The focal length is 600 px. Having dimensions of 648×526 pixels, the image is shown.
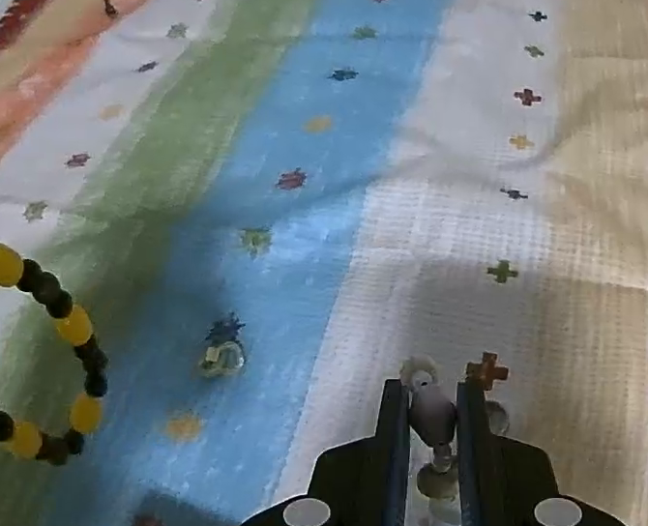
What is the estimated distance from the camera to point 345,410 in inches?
10.98

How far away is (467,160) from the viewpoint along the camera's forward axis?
366 millimetres

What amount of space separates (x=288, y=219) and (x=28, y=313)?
0.181 meters

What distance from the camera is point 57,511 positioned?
0.872 ft

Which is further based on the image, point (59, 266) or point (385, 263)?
point (59, 266)

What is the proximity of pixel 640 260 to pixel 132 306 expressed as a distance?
0.293m

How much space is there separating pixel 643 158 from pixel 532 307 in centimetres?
14.3

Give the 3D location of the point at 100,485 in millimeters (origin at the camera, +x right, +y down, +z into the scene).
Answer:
(-118, 111, 274)

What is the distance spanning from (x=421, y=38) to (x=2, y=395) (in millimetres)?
407

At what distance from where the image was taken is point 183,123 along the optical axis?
1.461ft

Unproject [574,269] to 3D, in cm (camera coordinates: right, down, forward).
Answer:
(13.3, 0.3, 29.9)

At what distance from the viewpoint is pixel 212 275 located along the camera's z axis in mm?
347

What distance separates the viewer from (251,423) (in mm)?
285

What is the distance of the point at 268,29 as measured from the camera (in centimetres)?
51.0

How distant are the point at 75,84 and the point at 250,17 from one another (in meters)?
0.178

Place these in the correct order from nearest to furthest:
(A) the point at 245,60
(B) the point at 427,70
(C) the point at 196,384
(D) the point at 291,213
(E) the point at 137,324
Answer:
(C) the point at 196,384, (E) the point at 137,324, (D) the point at 291,213, (B) the point at 427,70, (A) the point at 245,60

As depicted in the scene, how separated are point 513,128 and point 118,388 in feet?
0.976

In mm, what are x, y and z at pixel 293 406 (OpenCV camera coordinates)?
(-16, 70, 286)

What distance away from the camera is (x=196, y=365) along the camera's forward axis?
312 millimetres

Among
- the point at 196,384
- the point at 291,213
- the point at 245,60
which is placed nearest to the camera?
the point at 196,384

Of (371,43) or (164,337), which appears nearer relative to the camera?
(164,337)

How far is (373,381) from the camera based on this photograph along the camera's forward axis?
285mm

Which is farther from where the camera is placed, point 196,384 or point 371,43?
point 371,43
